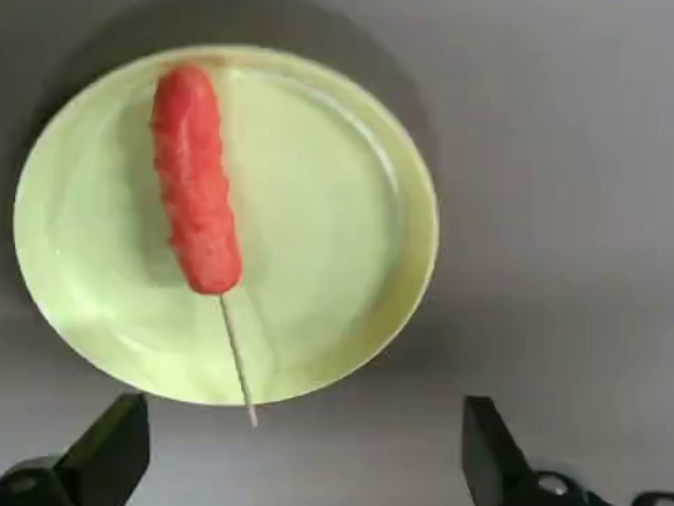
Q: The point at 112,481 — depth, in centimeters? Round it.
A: 12 cm
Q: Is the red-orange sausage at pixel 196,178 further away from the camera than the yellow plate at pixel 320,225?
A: nope
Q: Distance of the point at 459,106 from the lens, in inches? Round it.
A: 9 in
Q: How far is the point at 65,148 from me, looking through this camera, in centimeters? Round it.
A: 22 cm
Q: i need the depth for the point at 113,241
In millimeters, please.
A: 250 mm
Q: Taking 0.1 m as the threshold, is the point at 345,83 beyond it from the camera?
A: yep
